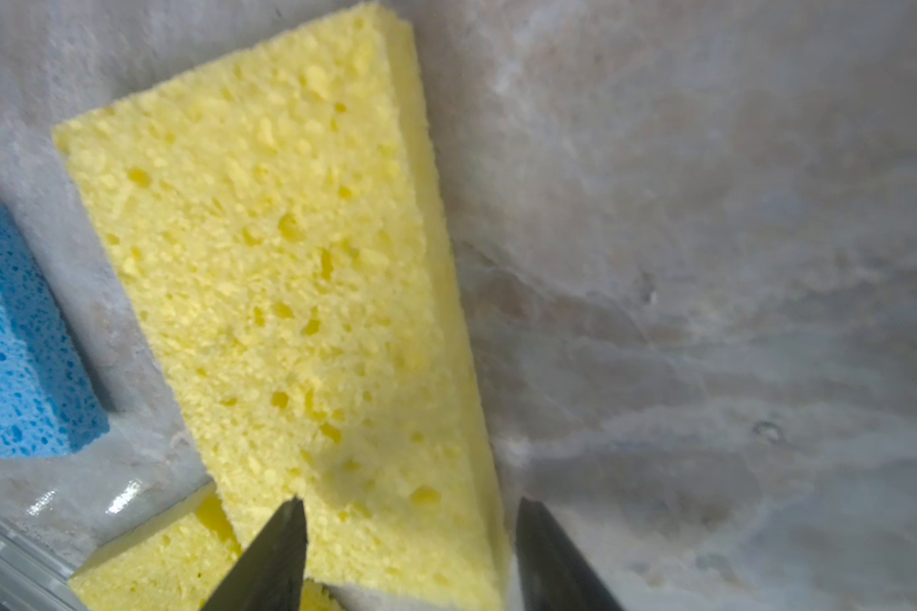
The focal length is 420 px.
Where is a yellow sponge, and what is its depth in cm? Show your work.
Pixel: (283, 272)
Opposite edges: (222, 58), (440, 606)
Apparent span = √((440 − 222)² + (606 − 58)²) = 590 px
Actual span ≈ 12.1 cm
Depth = focal length × actual span / apparent span = 420 × 12.1 / 590 = 8.6 cm
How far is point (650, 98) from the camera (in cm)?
6.6
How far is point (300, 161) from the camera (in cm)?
7.1
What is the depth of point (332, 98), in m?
0.065
